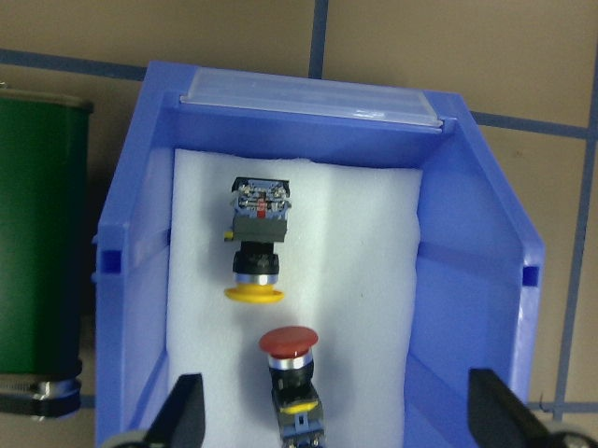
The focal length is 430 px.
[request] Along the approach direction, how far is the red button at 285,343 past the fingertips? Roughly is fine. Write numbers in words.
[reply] Eleven centimetres.
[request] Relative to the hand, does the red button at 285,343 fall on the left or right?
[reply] Left.
